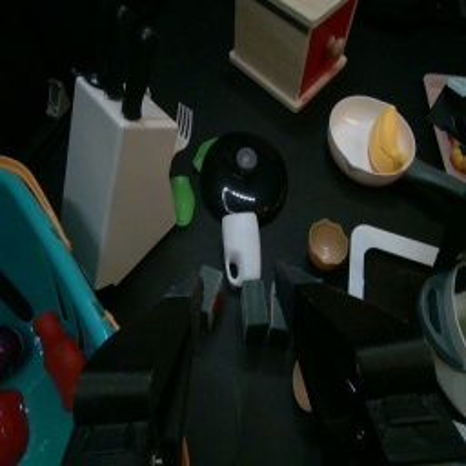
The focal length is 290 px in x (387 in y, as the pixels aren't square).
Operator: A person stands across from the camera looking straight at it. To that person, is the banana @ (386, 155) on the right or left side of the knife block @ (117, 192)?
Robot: left
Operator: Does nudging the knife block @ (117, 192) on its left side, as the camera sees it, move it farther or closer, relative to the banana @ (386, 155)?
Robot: closer
